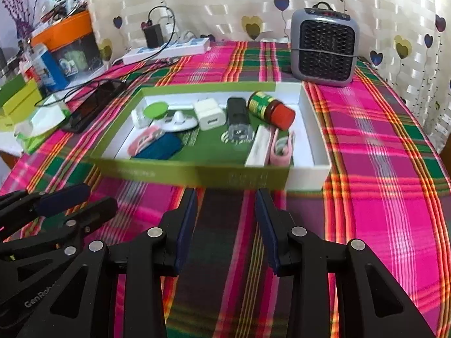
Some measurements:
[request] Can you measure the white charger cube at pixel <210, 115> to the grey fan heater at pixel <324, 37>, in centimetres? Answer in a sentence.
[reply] The segment joining the white charger cube at pixel <210, 115> and the grey fan heater at pixel <324, 37> has a length of 21.6 centimetres.
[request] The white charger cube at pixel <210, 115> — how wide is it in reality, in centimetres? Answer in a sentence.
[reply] In reality, the white charger cube at pixel <210, 115> is 3.2 centimetres wide.
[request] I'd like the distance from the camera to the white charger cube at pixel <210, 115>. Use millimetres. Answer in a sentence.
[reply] From where the picture was taken, the white charger cube at pixel <210, 115> is about 236 millimetres away.
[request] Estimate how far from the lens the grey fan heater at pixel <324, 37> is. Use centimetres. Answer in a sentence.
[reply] The grey fan heater at pixel <324, 37> appears at a camera distance of 25.2 centimetres.
